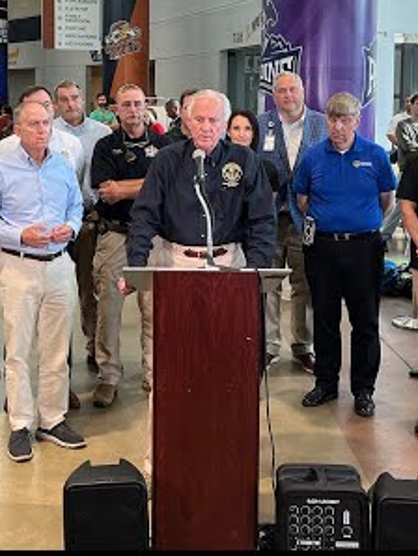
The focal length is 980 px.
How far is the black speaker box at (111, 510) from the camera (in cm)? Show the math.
Endpoints: (120, 458), (120, 550)
Physical span: about 28.9 cm
Span in pixels = 550 - 458 = 92 px
Distance = focal length * physical span / span in pixels = 980 * 28.9 / 92 = 307.8 cm
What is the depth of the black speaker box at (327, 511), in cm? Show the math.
Endpoints: (274, 506), (368, 506)
Physical span: about 29.6 cm
Span in pixels = 368 - 274 = 94 px
Distance = focal length * physical span / span in pixels = 980 * 29.6 / 94 = 308.6 cm
